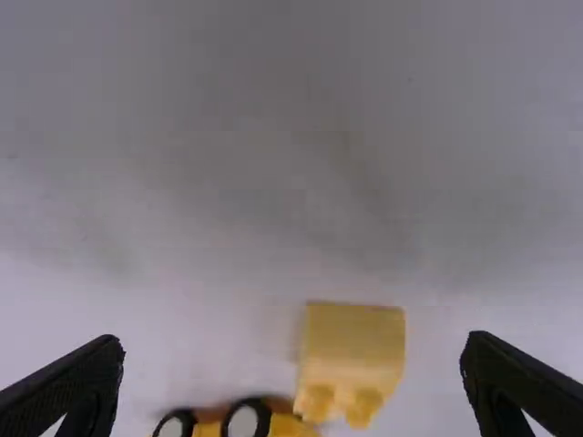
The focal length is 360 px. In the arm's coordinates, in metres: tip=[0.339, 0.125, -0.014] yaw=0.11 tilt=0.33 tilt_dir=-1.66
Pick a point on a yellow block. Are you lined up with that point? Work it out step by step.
Yellow block: at (352, 356)
Going straight down, the gripper lands at: (300, 278)
Offset right in the image ≈ 0.018 m
Offset up in the image ≈ -0.018 m
Image right, in the arm's axes = (cos(yaw), sin(yaw)) = (cos(0.11), sin(0.11)) = (0.994, 0.110)
Image up, in the arm's axes = (-sin(yaw), cos(yaw)) = (-0.110, 0.994)
Move = offset right · image right + offset up · image up = 0.018 · (0.994, 0.110) + (-0.018) · (-0.110, 0.994) = (0.020, -0.016) m
Target = tip + move = (0.339, 0.125) + (0.020, -0.016) = (0.359, 0.109) m
Distance to move = √(0.020² + (-0.016)²) = 0.026 m
Lined up (within 0.02 m)? 0.026 ≥ 0.02, so no
